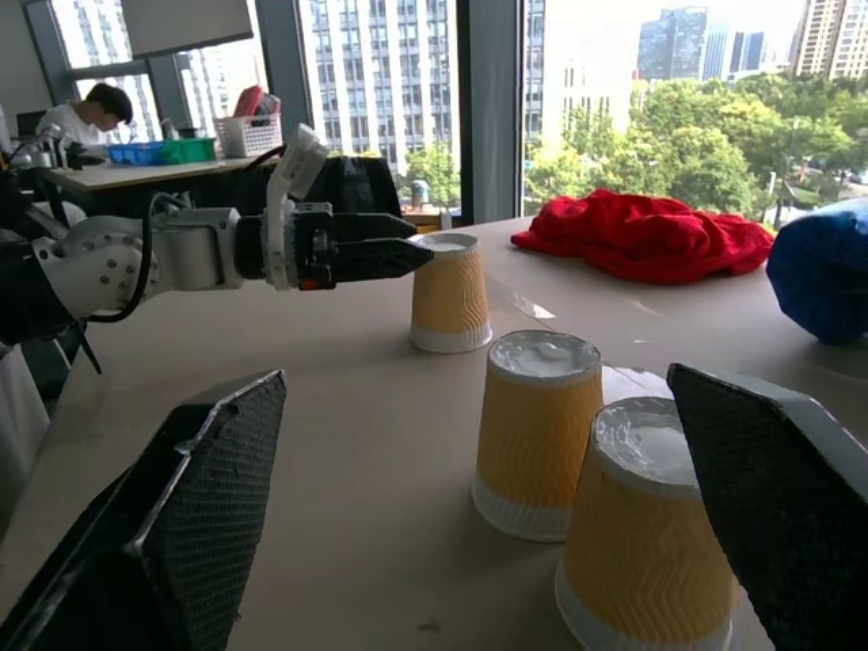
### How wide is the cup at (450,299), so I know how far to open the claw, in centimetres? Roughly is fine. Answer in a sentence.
The span of the cup at (450,299) from edge to edge is 6 centimetres.

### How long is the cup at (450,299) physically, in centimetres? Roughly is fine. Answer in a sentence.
In the real world, the longest dimension of the cup at (450,299) is about 10 centimetres.

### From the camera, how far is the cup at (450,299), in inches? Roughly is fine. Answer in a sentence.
The cup at (450,299) appears at a camera distance of 17 inches.

